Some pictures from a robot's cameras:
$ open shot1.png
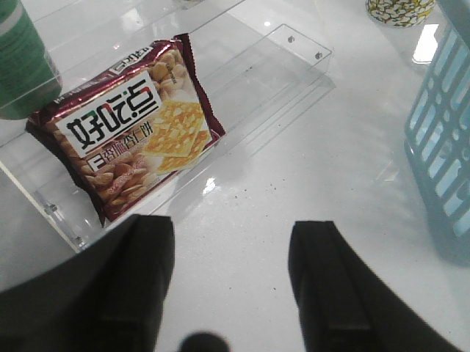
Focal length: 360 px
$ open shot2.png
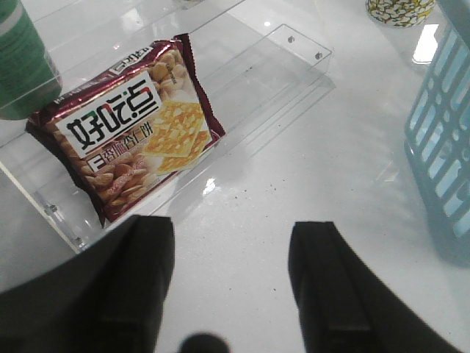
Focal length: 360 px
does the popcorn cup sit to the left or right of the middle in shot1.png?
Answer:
Right.
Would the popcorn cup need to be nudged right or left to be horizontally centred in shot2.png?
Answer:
Left.
